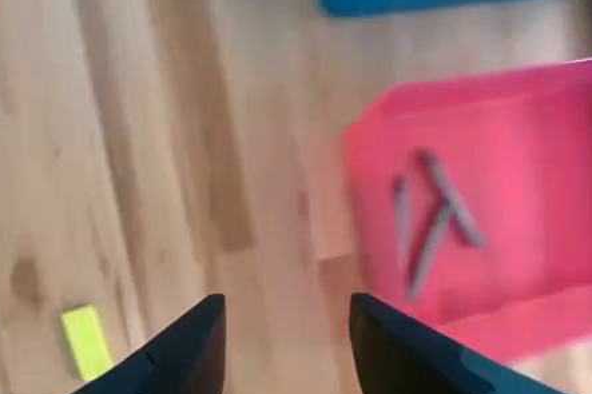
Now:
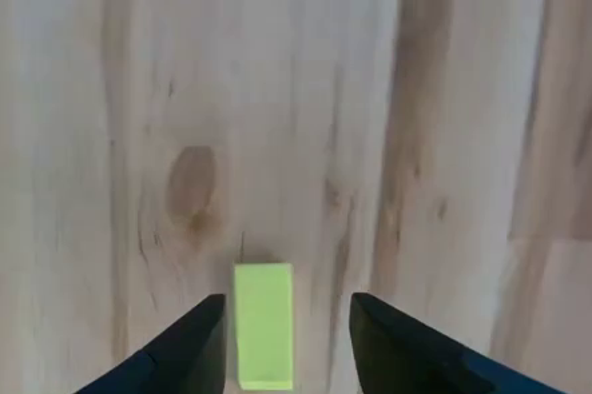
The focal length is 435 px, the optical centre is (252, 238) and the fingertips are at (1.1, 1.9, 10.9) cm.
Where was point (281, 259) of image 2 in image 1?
[86, 304]
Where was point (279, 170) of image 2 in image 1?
[72, 259]
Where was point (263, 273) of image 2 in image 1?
[79, 314]
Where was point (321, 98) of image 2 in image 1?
[83, 219]
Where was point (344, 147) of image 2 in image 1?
[103, 240]
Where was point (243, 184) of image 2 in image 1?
[55, 272]
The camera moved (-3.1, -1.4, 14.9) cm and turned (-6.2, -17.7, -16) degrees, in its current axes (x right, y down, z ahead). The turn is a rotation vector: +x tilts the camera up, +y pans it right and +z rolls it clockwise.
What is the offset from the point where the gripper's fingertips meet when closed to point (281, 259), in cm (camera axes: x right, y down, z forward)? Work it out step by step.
In image 1: (86, 304)
Lens distortion: small
Corrected for the turn = (86, 304) rotated by (6.2, 17.7, 16) degrees = (222, 227)
Shift in x = 222 - 281 = -59 px
Pixels from centre = 222 - 252 = -30 px
Depth = (focal length * move right - pixels from centre * move ahead) / shift = (435 * (-3.1) - (-30) * 14.9) / (-59) = (-1348.5 - (-447)) / (-59) = -901.5 / (-59) = 15.3 cm
Right of the camera = (x - centre x) * depth / focal length = (281 - 252) * 15.3 / 435 = 1.0 cm
Down from the camera = (y - centre y) * depth / focal length = (259 - 238) * 15.3 / 435 = 0.7 cm
From the fingertips = (right, down, depth) - fingertips = (1.0, 0.7, 15.3) - (1.1, 1.9, 10.9) = (-0.1, -1.2, 4.4) cm
Would closing now pinch that exact spot? no
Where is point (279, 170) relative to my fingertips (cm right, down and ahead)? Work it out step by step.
In image 1: (72, 259)
Lens distortion: too large to triangulate
Depth by eye ≈ 14.4 cm
Right of the camera = (x - centre x) * depth / focal length = (279 - 252) * 14.4 / 435 = 0.9 cm
Down from the camera = (y - centre y) * depth / focal length = (170 - 238) * 14.4 / 435 = -2.3 cm
From the fingertips = (right, down, depth) - fingertips = (0.9, -2.3, 14.4) - (1.1, 1.9, 10.9) = (-0.2, -4.2, 3.5) cm
Would closing now pinch that exact spot? no
